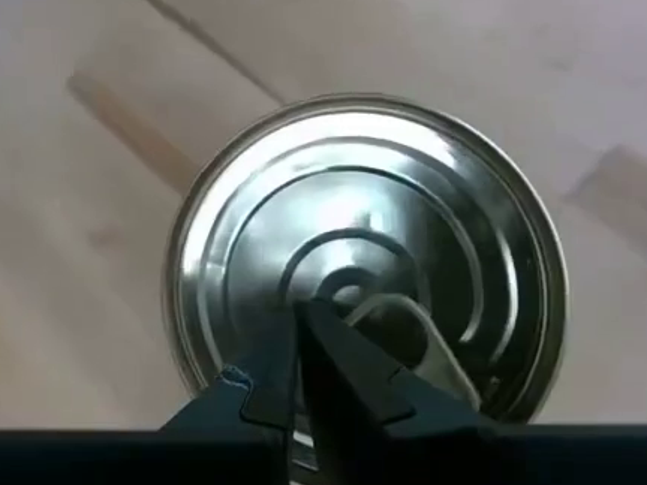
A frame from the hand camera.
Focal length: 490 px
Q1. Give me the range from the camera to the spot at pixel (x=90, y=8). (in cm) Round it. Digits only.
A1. 17

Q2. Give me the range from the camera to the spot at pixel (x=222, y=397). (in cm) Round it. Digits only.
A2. 6

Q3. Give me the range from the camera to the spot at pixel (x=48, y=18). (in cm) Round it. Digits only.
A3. 17

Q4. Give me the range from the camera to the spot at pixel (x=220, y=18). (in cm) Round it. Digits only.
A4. 16

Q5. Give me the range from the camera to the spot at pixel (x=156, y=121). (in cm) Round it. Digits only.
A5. 16

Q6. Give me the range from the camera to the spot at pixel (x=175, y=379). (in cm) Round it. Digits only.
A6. 16

